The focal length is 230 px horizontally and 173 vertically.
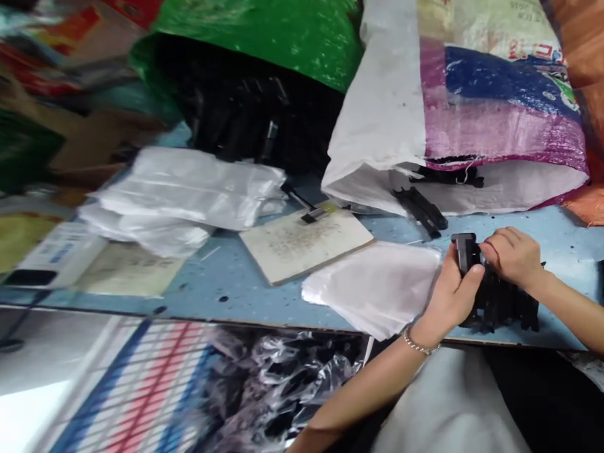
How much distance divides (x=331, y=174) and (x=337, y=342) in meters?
0.694

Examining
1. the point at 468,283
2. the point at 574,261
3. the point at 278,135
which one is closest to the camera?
the point at 468,283

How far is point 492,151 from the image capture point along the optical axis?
0.291 meters

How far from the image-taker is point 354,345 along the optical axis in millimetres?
769

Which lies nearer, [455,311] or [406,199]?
[455,311]

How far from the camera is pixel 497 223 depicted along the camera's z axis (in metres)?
0.386

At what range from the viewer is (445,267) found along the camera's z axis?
0.271 m

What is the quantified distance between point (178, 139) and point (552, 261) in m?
0.888

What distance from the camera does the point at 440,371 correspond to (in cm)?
29.9

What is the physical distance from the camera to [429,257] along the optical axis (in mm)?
406

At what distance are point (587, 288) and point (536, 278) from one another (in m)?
0.216

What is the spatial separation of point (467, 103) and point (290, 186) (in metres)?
0.414

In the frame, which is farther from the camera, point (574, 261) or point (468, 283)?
point (574, 261)

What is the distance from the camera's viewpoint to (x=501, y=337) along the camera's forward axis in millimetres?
292

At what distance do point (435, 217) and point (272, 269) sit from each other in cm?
31.8

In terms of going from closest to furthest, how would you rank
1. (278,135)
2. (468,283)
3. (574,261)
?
(468,283) → (574,261) → (278,135)

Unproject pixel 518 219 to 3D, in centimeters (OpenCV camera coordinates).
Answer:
(39.9, -3.2, 36.7)

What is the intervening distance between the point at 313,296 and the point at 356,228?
177mm

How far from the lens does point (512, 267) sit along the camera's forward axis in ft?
0.707

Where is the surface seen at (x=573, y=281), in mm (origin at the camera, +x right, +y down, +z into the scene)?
(451, 139, 258)

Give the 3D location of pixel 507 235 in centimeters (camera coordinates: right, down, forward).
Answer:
(23.0, 1.1, 23.0)

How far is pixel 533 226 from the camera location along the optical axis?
13.57 inches

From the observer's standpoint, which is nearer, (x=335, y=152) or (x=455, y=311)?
(x=455, y=311)
